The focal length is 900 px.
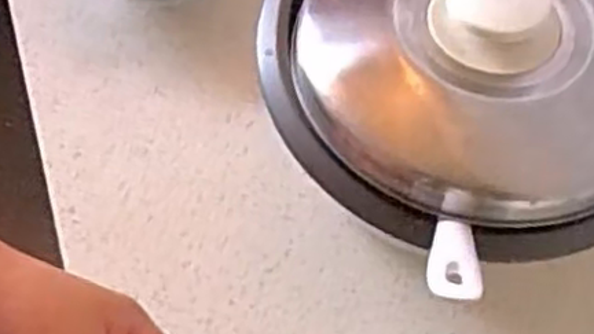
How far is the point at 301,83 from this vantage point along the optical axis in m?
0.48

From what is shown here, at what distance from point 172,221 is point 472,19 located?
0.24 meters

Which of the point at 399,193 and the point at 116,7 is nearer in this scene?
the point at 399,193

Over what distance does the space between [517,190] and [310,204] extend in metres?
0.18

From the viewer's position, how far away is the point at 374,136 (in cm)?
44.9

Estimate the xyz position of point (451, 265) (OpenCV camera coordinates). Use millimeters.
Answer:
(70, 44, 410)

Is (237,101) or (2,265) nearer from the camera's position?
(2,265)

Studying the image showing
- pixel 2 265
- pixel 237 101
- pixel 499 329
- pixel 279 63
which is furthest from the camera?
pixel 237 101

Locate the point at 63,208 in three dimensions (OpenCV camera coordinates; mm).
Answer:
(-148, 26, 576)

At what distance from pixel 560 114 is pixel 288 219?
20.1cm

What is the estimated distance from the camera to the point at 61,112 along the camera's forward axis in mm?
607

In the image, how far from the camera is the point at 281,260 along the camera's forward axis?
1.866 ft

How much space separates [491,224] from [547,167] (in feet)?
0.13

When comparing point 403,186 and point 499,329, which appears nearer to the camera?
point 403,186

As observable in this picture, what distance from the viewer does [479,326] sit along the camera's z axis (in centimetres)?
54.7

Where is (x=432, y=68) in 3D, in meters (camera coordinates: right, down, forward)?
(0.070, -0.051, 0.463)

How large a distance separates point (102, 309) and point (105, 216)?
14.6 centimetres

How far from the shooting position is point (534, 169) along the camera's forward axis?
0.43 metres

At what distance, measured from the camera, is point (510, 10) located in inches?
17.37

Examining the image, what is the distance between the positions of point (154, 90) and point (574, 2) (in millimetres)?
281

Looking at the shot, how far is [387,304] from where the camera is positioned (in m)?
0.55

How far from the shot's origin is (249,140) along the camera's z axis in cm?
60.5

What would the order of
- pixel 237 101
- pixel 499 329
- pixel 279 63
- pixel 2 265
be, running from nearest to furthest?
pixel 2 265 → pixel 279 63 → pixel 499 329 → pixel 237 101
